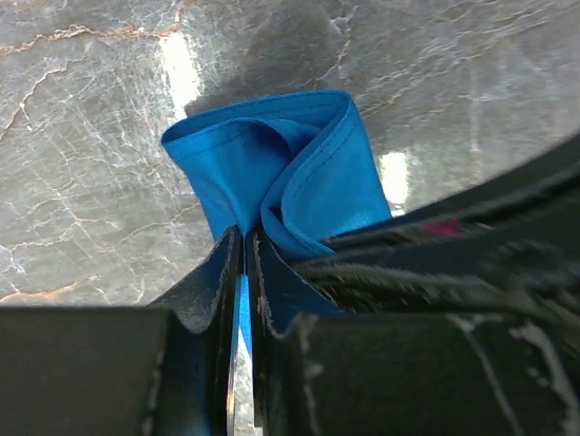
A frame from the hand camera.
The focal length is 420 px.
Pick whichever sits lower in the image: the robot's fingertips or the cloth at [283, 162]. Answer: the robot's fingertips
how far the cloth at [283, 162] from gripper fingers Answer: 30 millimetres
